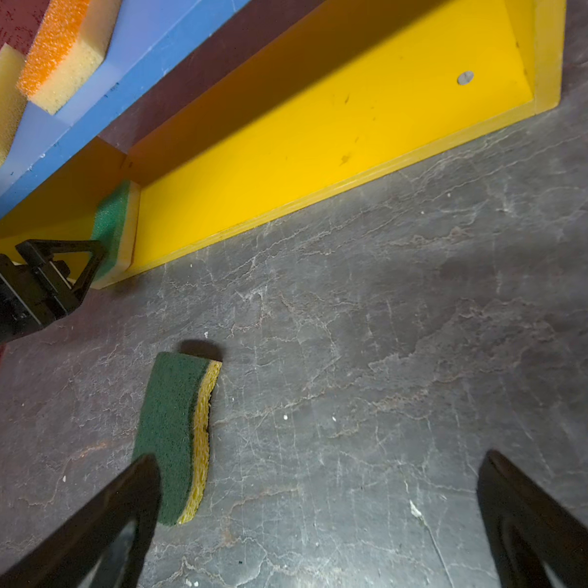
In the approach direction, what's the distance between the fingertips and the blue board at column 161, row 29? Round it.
Something like 5 inches.
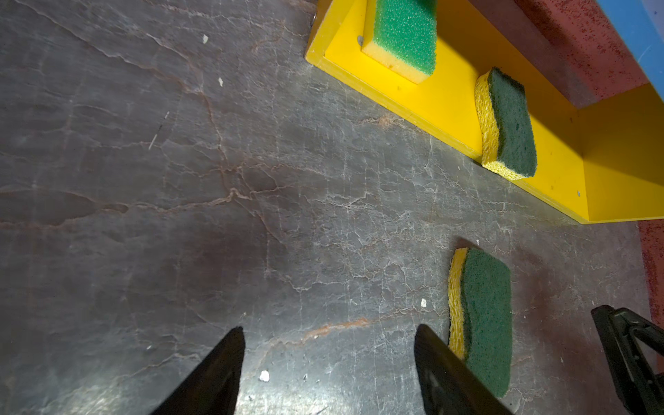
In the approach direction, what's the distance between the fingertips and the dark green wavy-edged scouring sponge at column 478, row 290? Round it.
Something like 4 inches.
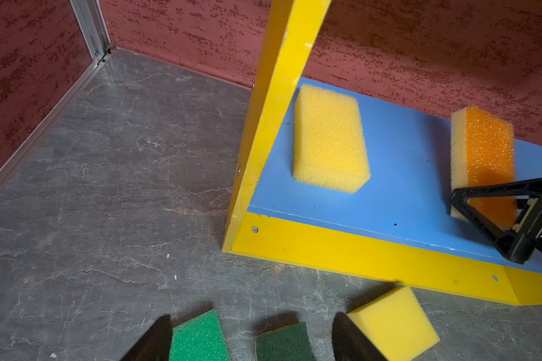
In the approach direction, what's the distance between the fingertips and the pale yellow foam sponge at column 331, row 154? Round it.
Something like 6 inches.
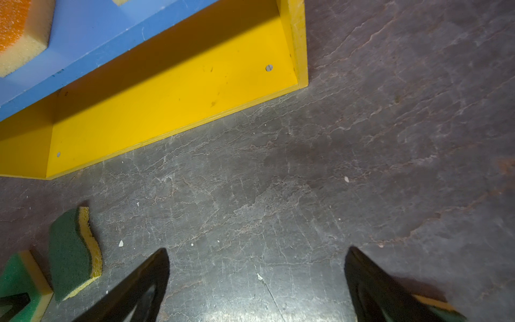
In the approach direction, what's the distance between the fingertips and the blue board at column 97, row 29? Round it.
Something like 4 inches.
